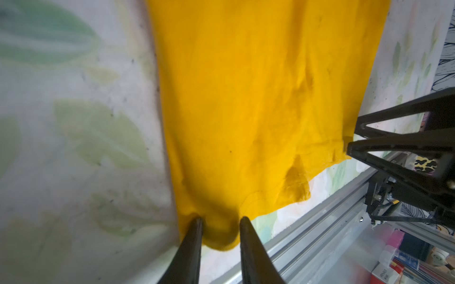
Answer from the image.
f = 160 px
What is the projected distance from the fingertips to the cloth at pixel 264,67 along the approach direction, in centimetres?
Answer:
4.0
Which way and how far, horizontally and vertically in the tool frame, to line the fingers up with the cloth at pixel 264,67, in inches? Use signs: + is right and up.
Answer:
+1.0, +3.1
